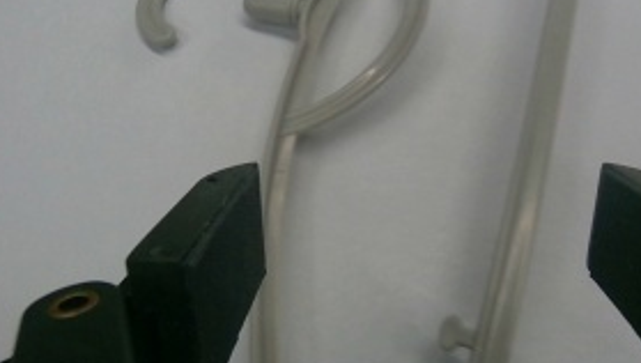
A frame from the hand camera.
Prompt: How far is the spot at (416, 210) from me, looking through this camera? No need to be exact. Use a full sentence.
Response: The spot at (416, 210) lies at roughly 18 centimeters from the camera.

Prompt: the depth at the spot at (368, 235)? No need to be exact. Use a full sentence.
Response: Looking through the camera, the spot at (368, 235) is about 18 centimeters away.

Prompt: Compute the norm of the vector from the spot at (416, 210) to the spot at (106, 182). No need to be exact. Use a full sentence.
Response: Measured point to point, the spot at (416, 210) and the spot at (106, 182) are 12 centimeters apart.

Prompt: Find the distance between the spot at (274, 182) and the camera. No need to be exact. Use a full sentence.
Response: The camera sees the spot at (274, 182) at a depth of 19 centimeters.

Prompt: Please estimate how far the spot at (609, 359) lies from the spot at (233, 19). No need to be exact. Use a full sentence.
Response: A straight line from the spot at (609, 359) to the spot at (233, 19) would be 20 centimeters long.

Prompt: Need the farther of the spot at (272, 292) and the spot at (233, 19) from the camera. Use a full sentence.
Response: Seen from the camera, of the spot at (272, 292) and the spot at (233, 19) the further one is the spot at (233, 19).

